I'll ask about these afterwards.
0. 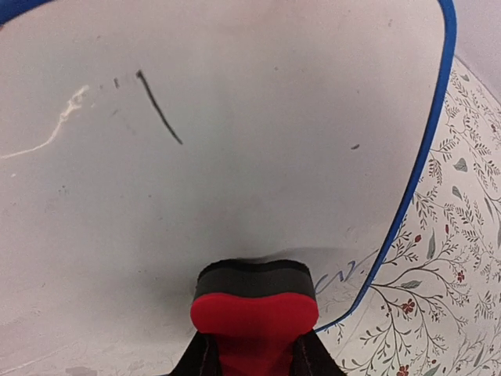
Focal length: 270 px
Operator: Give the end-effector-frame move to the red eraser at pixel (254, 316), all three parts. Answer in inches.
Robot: left by 0.0 in; up by 0.9 in; back by 0.6 in
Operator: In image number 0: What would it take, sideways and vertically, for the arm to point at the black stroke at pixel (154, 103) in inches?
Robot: left by 0.8 in; up by 3.2 in
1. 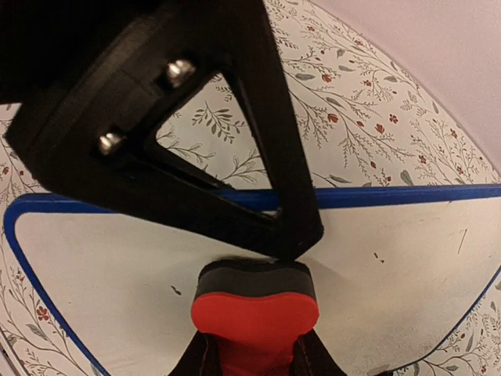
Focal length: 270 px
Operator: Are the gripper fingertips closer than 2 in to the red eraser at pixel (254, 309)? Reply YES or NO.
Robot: YES
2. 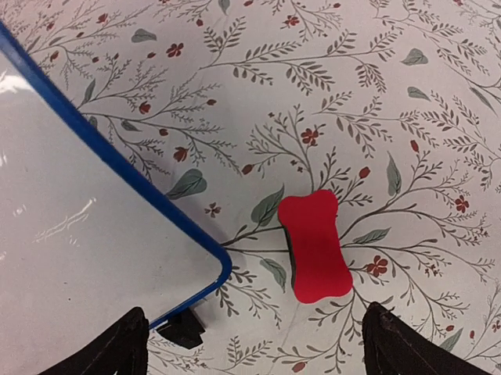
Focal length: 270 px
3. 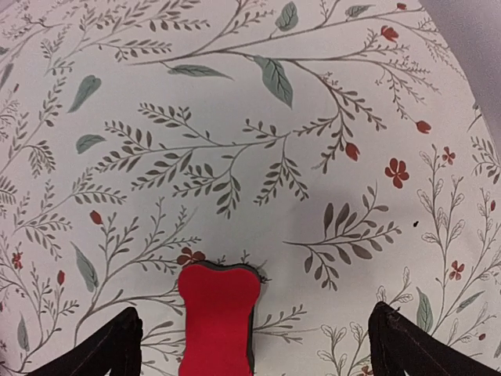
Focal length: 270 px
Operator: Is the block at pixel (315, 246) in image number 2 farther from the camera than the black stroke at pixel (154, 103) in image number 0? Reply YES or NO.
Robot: YES
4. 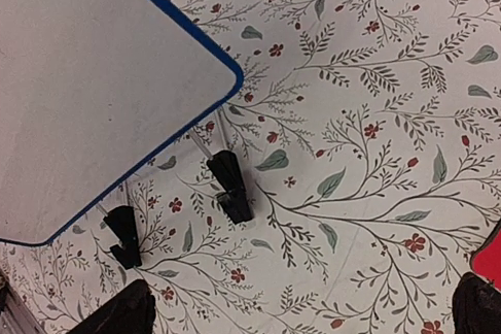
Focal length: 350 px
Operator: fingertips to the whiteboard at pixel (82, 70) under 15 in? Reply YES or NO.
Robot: YES
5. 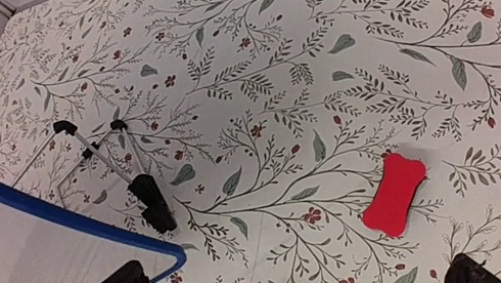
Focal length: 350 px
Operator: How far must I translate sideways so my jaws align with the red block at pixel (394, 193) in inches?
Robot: right by 3.4 in
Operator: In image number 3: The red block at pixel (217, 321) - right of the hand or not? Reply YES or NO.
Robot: NO
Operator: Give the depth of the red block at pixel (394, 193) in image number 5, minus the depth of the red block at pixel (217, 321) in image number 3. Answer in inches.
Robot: 6.7 in
